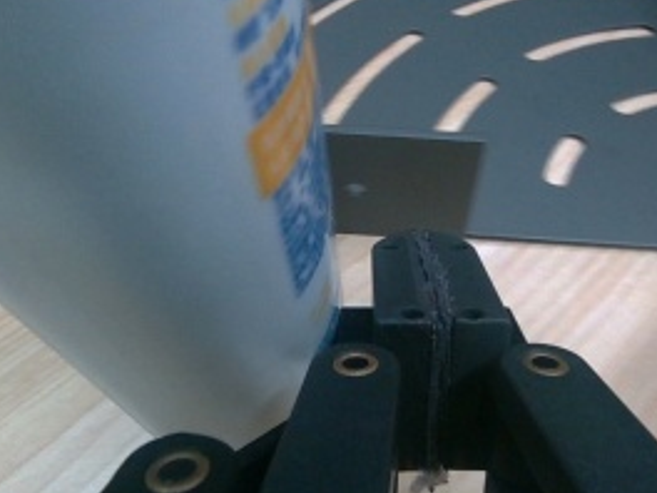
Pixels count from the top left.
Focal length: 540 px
Between the spot at pixel 90,419 and the spot at pixel 362,287, how far is it (inches)?
3.0
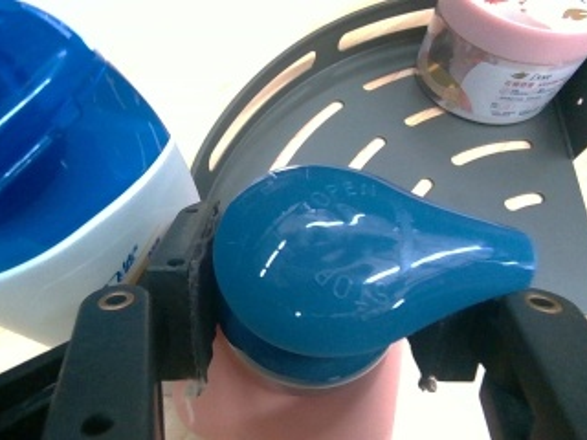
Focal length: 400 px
Between the spot at pixel 50,99 and the spot at pixel 283,87, how far is it (inches)?
8.8
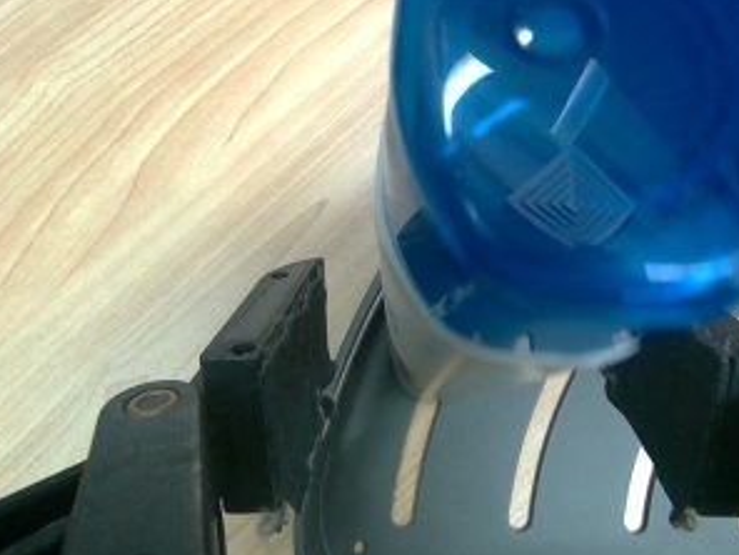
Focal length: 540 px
Between the spot at pixel 727,548 and the spot at pixel 213,76, how far is it (inches)?
10.4
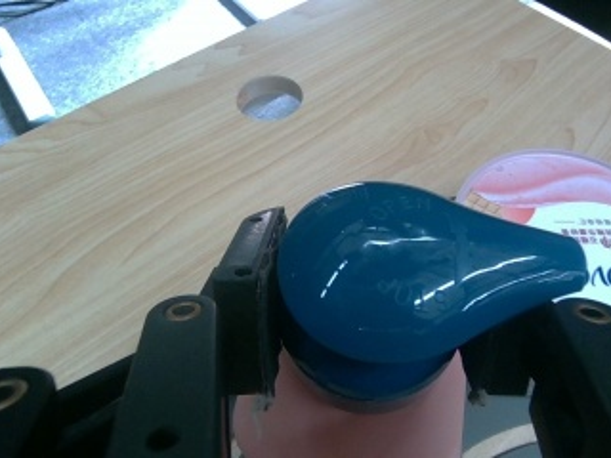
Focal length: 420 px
Between the round pink-lidded tub at 604,237 and the spot at pixel 220,105, how far is it (inches)?
10.1
